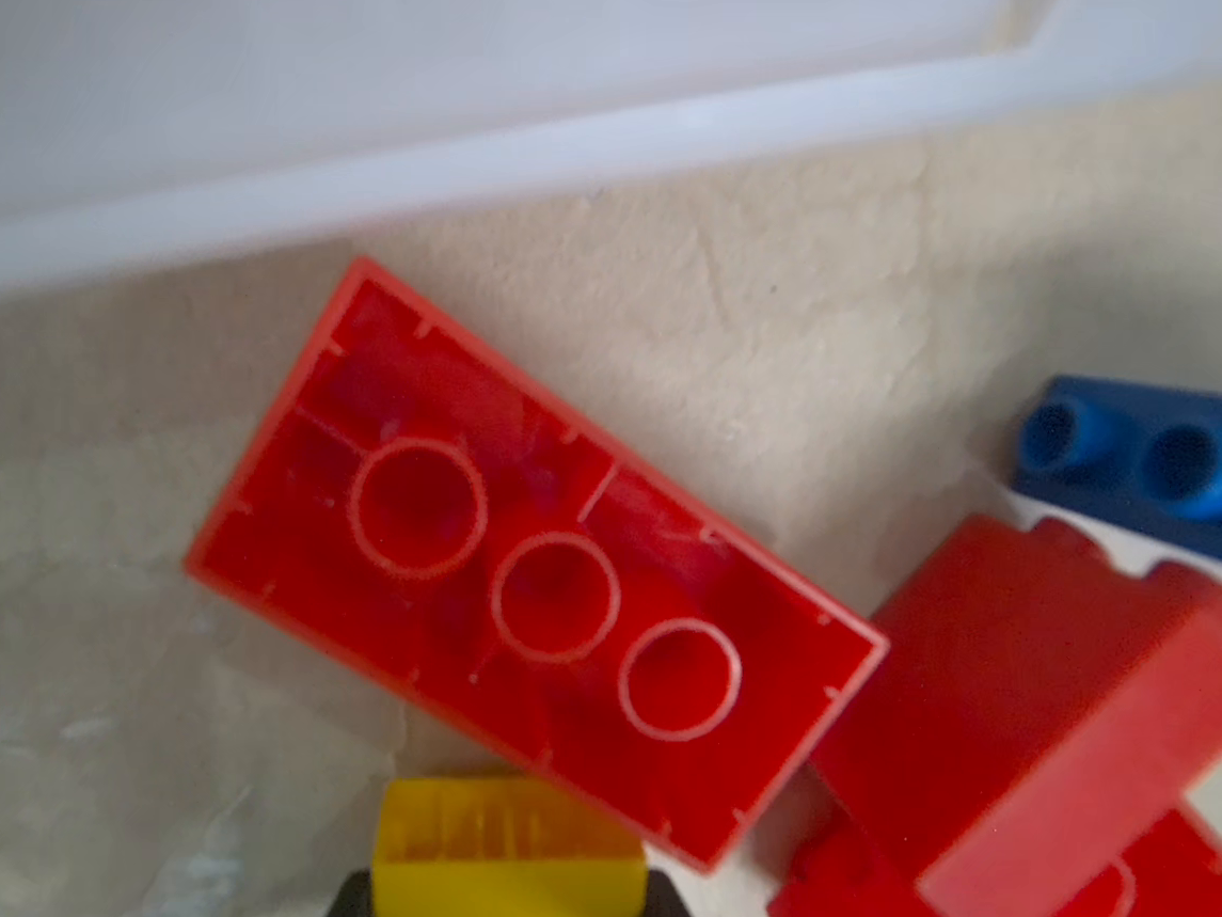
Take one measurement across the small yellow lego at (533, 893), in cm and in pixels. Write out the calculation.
True span ≈ 3.2 cm
Edge pixels: (373, 899), (645, 889)
Span in the image = √((645 − 373)² + (899 − 889)²) = 272 px
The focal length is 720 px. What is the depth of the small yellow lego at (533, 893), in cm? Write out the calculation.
Depth = focal length × true span ÷ span in the image = 720 × 3.2 ÷ 272 = 8.5 cm
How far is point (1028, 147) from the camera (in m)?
0.09
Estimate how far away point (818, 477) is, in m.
0.10
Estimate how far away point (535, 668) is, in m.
0.08
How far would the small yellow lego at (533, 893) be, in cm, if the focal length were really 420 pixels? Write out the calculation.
Depth = focal length × true span ÷ span in the image = 420 × 3.2 ÷ 272 = 4.9 cm
